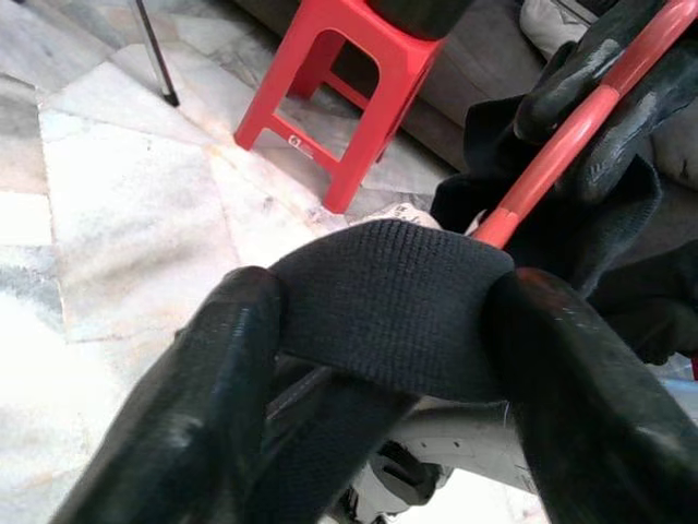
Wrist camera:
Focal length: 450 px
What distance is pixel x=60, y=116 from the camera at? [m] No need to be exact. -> Roughly 0.93 m
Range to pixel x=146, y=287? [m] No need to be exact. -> Roughly 0.83 m
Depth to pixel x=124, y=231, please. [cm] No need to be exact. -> Roughly 86 cm
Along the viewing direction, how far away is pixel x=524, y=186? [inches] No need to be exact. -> Roughly 5 in
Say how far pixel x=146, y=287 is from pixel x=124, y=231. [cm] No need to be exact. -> Roughly 13 cm
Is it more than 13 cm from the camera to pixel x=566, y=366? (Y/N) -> N
